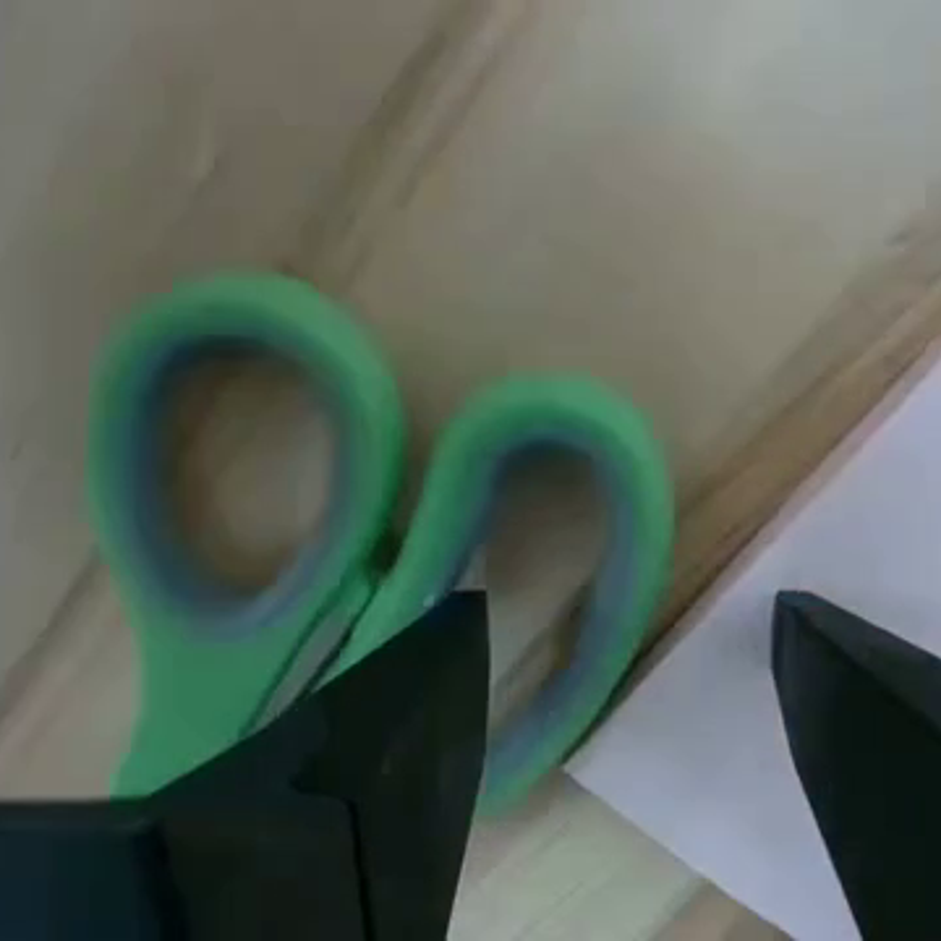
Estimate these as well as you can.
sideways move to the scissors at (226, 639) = Left: 6.3 cm
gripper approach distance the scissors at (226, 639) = 2.1 cm
